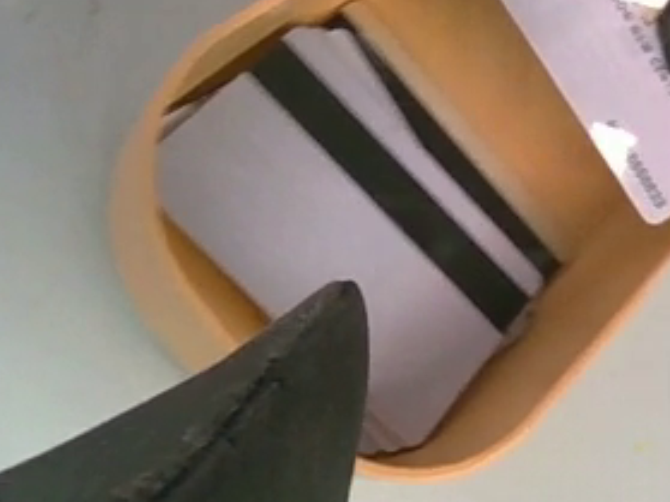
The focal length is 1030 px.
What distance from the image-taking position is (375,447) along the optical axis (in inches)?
9.07

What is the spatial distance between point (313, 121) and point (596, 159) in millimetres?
86

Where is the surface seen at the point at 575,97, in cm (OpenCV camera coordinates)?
(5.2, -3.4, 22.0)

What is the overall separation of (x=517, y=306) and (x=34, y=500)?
0.591 ft

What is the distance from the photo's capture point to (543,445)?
262 mm

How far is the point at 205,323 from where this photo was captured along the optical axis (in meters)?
0.200

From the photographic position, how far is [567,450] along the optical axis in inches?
10.41

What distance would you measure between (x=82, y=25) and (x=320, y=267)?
0.241ft

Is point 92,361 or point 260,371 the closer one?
point 260,371

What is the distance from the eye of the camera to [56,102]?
23.4cm

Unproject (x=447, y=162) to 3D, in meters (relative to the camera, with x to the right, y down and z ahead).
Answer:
(0.028, -0.022, 0.253)

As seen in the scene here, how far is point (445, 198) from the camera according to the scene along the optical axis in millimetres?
248

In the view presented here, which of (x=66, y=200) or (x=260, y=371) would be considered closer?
(x=260, y=371)

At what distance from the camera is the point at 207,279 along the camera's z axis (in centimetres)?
22.5

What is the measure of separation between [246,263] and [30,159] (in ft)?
0.158

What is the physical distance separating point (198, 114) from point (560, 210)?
99 millimetres

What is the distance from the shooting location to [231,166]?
0.229 metres

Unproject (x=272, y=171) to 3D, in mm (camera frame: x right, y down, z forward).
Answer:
(-12, -17, 233)

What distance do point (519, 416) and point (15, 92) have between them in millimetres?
124

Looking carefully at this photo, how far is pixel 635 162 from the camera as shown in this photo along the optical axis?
223mm
